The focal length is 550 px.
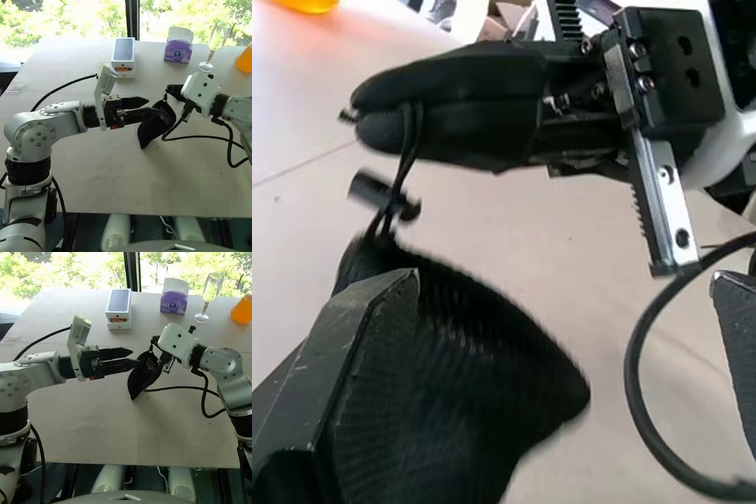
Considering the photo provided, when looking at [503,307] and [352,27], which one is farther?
[352,27]

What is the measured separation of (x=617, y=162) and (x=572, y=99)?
31 millimetres

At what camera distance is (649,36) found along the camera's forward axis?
0.155 m

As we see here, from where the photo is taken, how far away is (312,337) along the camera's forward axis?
7.6 centimetres

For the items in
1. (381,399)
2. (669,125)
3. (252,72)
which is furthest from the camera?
(252,72)

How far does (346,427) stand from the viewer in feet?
0.212

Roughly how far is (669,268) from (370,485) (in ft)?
0.362

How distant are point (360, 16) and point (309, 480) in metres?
0.643

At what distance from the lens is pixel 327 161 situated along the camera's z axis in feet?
1.269

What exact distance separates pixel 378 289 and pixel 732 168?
0.452 ft

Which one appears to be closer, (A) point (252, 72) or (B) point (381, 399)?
(B) point (381, 399)

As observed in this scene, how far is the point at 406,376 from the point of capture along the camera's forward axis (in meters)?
0.088

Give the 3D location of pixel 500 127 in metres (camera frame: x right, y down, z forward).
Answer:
(-0.001, -0.034, 0.152)

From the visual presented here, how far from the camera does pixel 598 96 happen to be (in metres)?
0.165

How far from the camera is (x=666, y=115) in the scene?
15.5cm

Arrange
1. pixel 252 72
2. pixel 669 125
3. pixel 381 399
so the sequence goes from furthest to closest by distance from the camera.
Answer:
1. pixel 252 72
2. pixel 669 125
3. pixel 381 399

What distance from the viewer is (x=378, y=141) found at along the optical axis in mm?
160

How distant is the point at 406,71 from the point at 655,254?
0.088 m

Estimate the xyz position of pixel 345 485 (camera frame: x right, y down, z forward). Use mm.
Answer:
(-19, 27, 64)

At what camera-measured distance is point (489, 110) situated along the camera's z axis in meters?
0.149

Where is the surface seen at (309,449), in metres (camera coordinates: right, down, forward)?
(-0.021, 0.021, 0.058)

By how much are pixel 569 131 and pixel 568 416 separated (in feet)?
0.283

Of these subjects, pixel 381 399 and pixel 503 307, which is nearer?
pixel 381 399
